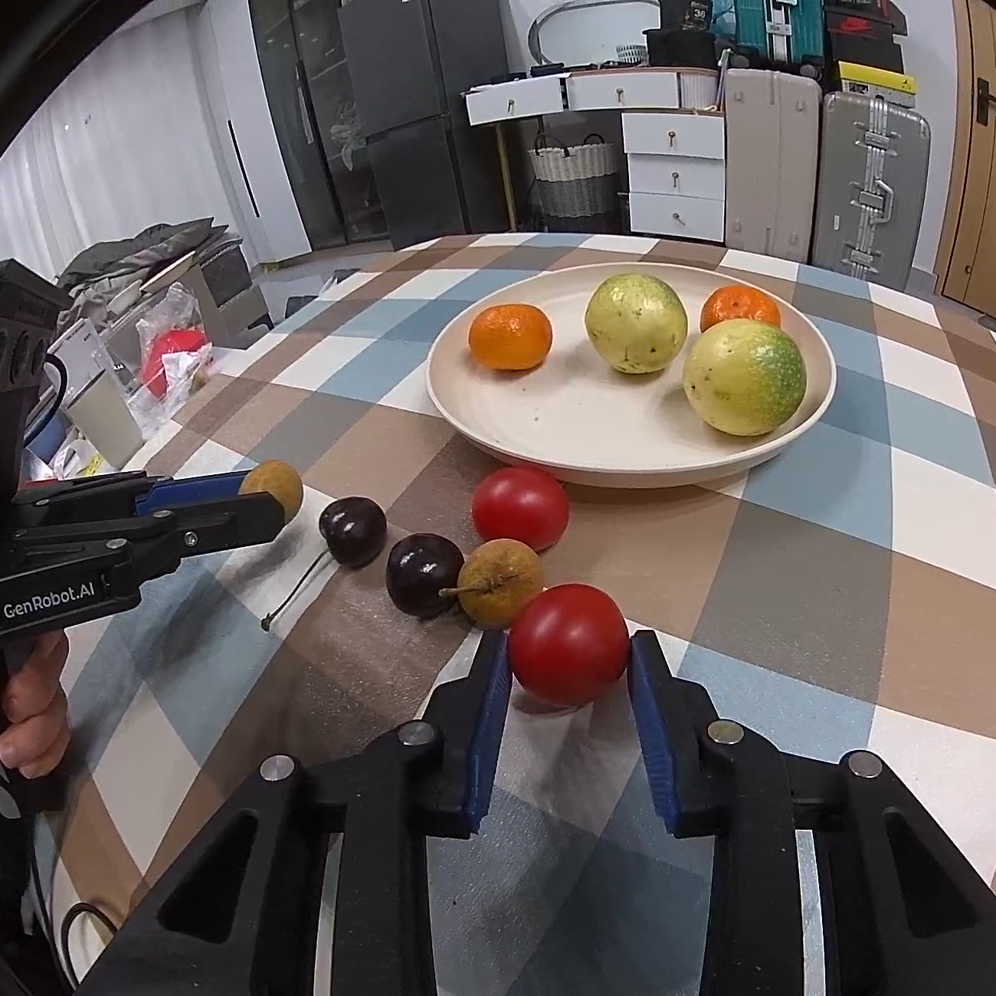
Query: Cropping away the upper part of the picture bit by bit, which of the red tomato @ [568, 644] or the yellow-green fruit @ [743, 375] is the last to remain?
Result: the red tomato
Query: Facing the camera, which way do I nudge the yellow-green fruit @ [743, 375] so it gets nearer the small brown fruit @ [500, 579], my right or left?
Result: right
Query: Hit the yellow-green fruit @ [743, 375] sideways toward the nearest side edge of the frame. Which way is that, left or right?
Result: right
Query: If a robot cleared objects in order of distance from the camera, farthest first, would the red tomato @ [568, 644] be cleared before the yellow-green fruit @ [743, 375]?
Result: no
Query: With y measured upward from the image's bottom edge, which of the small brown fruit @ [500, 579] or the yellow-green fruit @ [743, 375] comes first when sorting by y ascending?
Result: the small brown fruit
